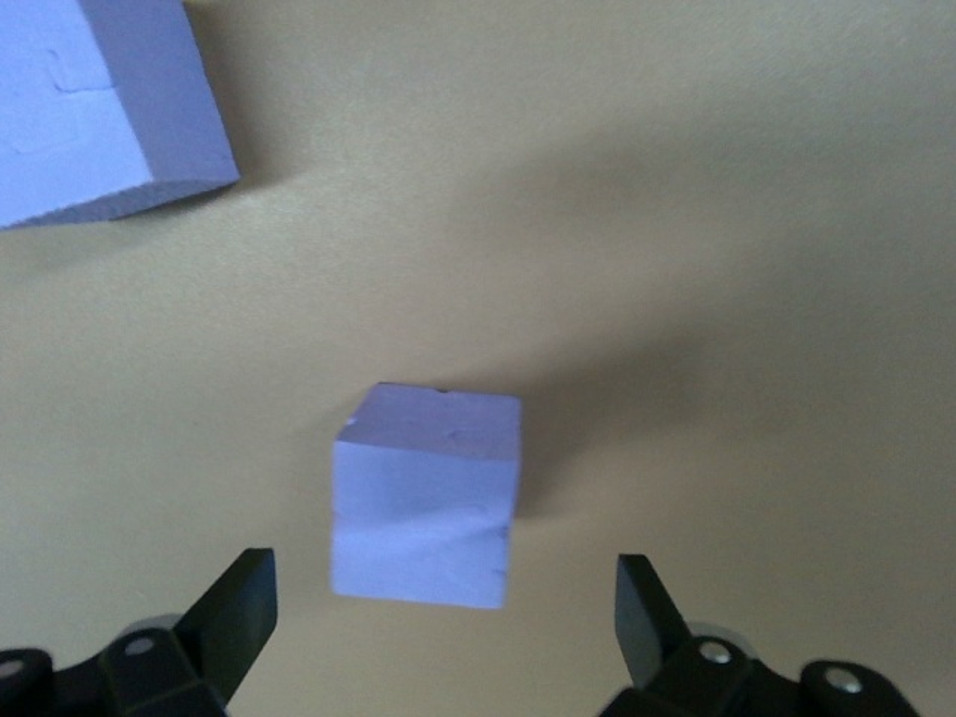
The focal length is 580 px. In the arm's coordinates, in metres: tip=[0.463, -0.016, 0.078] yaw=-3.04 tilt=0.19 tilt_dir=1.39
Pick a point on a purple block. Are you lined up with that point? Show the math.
Purple block: at (426, 459)
Where the gripper would land: (456, 528)
Gap right in the image ~ -0.009 m
Gap up in the image ~ 0.025 m
Image right, in the arm's axes = (cos(yaw), sin(yaw)) = (cos(-3.04), sin(-3.04)) = (-0.995, -0.101)
Image up, in the arm's axes = (-sin(yaw), cos(yaw)) = (0.101, -0.995)
Move = gap right * image right + gap up * image up = -0.009 * (-0.995, -0.101) + 0.025 * (0.101, -0.995) = (0.011, -0.024) m
Target = tip + move = (0.463, -0.016) + (0.011, -0.024) = (0.474, -0.040) m
Length of the move = sqrt(0.011**2 + (-0.024)**2) = 0.026 m
Lined up (within 0.02 m)? 0.026 >= 0.02, so no
